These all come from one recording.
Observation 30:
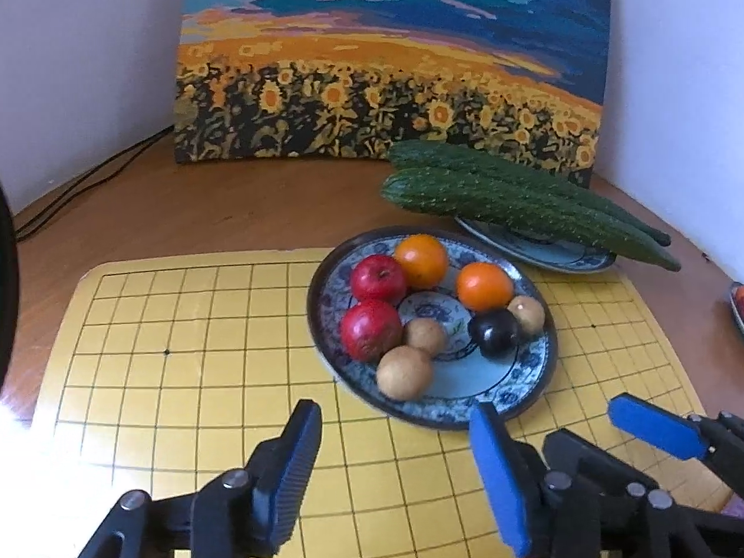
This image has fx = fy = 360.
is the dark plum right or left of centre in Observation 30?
Right
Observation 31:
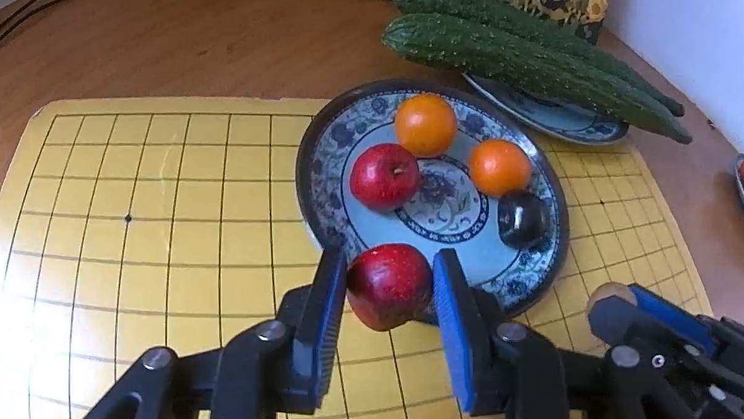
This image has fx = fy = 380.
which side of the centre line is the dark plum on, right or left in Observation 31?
Right
